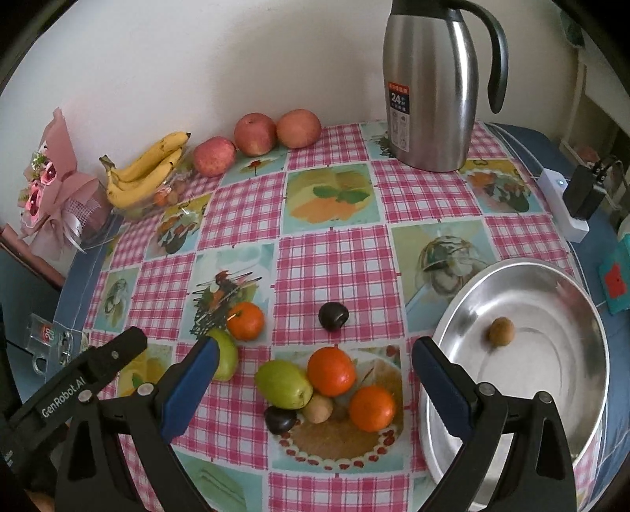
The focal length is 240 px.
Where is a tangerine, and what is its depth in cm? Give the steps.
Pixel: (246, 319)
Edges: (245, 301), (245, 341)
Span in pixels = 341 - 301 = 40 px
True span ≈ 3.7 cm
Distance from the camera = focal length × true span / span in pixels = 240 × 3.7 / 40 = 22.2 cm
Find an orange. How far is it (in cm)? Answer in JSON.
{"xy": [331, 374], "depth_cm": 16.5}
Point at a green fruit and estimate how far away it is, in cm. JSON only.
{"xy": [280, 381], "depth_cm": 16.8}
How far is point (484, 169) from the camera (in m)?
0.27
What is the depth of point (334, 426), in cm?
17.2
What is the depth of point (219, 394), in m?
0.21
